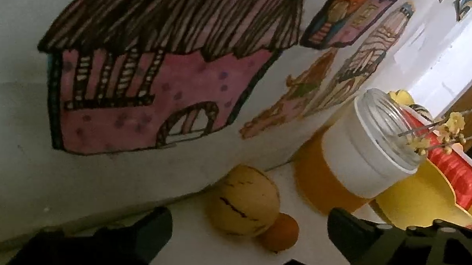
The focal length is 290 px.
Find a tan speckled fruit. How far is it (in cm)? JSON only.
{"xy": [244, 202], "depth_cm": 17.6}
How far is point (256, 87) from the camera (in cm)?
11.4
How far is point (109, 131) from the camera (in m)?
0.090
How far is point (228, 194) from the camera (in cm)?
17.7
